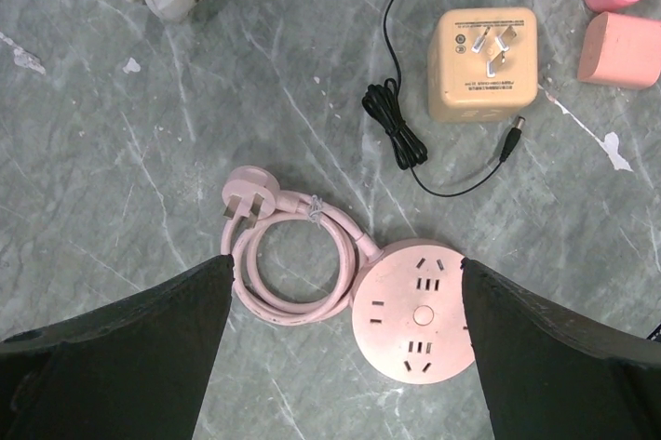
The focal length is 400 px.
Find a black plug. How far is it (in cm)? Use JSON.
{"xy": [512, 140], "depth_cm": 28.6}
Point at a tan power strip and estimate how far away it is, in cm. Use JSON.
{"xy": [485, 40], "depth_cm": 22.8}
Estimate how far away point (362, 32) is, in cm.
28.7
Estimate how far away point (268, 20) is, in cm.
28.7
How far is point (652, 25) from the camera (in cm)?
25.6
